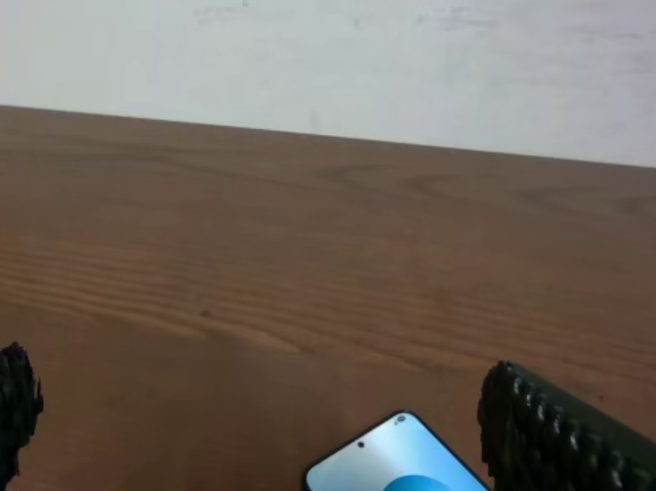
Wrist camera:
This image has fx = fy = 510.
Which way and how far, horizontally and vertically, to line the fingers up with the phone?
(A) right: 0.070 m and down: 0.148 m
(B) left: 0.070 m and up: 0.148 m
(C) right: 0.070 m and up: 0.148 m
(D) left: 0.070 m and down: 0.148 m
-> A
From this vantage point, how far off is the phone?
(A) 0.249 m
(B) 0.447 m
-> A
